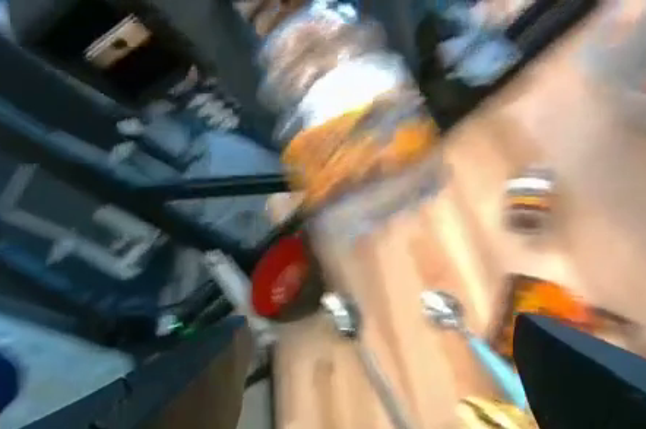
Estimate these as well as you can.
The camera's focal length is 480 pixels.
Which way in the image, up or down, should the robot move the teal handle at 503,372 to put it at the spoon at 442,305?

up

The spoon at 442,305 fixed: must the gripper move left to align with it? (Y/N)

N

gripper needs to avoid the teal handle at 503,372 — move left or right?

left

